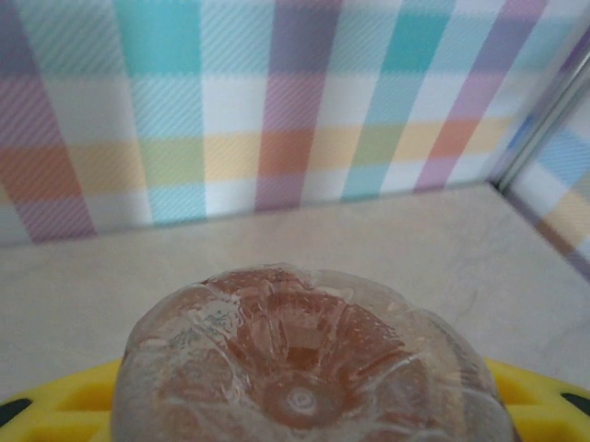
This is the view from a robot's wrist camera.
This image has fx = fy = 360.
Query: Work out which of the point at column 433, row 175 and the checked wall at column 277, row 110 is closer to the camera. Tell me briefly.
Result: That would be the checked wall at column 277, row 110.
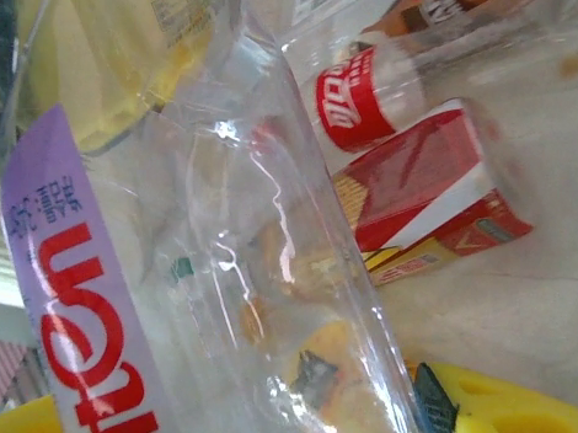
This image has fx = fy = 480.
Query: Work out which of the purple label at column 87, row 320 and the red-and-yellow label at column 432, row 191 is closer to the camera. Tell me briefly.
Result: That would be the purple label.
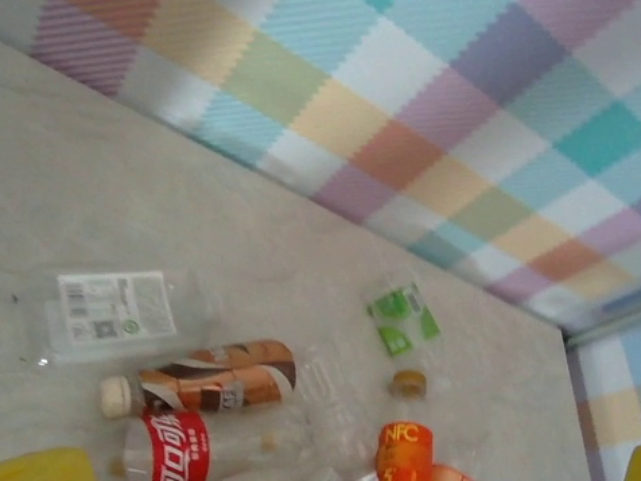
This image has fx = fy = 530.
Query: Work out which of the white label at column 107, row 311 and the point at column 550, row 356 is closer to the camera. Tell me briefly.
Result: That would be the white label at column 107, row 311.
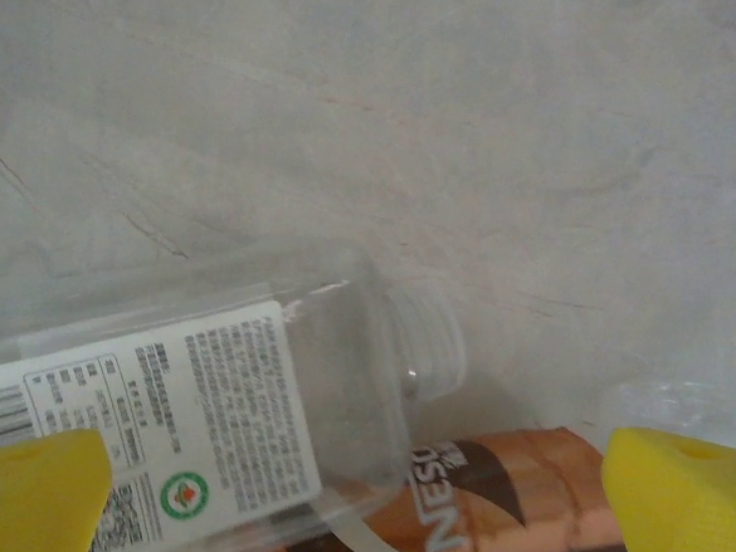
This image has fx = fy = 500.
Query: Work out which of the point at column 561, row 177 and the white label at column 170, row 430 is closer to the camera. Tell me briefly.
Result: That would be the white label at column 170, row 430.
